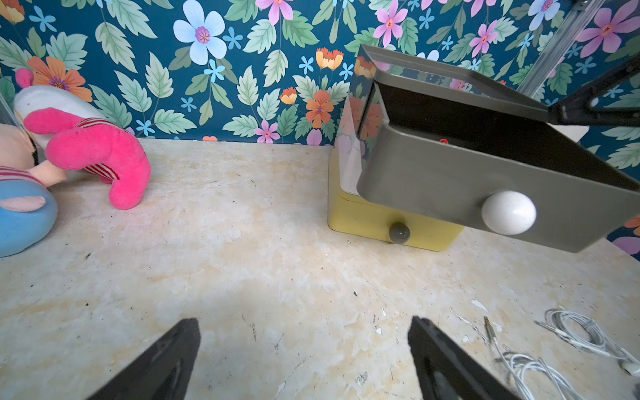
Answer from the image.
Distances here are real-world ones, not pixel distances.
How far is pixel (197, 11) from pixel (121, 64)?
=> 16.7 cm
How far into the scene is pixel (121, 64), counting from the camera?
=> 39.2 cm
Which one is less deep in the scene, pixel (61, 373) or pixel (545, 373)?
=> pixel (61, 373)
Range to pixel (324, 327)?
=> 25.1 cm
